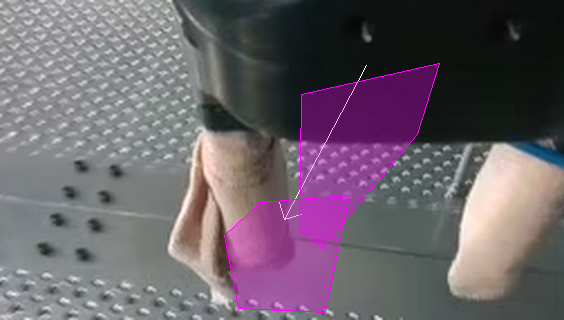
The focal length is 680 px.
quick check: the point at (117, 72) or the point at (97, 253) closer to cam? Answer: point at (97, 253)
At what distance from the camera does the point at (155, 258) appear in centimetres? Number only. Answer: 56.0
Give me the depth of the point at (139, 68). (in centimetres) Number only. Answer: 71.8
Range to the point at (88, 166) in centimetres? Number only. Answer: 62.4
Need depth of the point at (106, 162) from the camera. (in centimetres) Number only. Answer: 63.0
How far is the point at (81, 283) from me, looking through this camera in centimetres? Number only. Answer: 54.2
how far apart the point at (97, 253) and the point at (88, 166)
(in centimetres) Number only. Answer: 9.7
